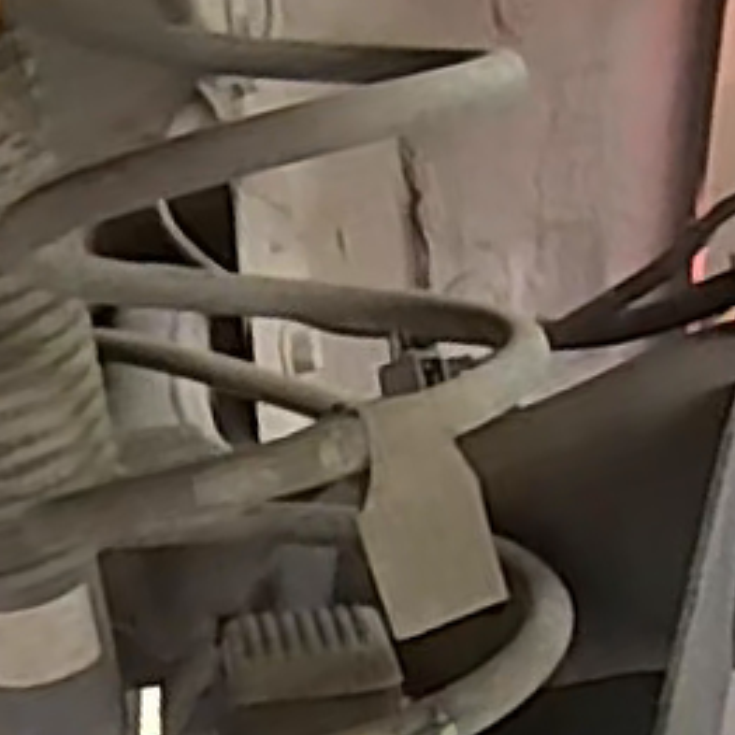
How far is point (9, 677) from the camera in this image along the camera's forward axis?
496 mm

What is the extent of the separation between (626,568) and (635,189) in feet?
1.425

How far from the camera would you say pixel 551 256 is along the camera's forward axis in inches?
31.87

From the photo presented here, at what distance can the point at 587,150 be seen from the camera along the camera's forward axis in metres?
0.802

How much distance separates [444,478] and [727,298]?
0.502 feet

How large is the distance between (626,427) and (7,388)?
166mm

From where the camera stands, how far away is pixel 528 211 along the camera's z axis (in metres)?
0.807

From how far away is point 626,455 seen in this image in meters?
0.400

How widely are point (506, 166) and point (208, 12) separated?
20.8 cm

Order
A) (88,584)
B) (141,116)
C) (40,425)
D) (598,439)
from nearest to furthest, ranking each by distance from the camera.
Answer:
(598,439) → (40,425) → (88,584) → (141,116)

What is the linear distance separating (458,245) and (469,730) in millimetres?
491

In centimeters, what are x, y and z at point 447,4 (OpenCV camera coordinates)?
(3.8, -17.2, 78.6)

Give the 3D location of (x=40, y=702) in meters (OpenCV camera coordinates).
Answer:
(-0.098, 0.101, 0.504)

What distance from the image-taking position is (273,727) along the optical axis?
362 mm

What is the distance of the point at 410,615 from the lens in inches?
12.76

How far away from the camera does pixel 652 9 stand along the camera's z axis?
78.6 cm

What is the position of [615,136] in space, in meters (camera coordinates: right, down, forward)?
(0.121, -0.113, 0.801)

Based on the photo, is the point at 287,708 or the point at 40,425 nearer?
the point at 287,708

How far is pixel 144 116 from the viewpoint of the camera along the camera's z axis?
25.59 inches

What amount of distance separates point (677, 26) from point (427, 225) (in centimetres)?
15.3

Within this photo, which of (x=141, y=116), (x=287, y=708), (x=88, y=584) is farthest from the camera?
(x=141, y=116)

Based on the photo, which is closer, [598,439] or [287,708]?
[287,708]

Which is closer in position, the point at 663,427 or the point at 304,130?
the point at 304,130
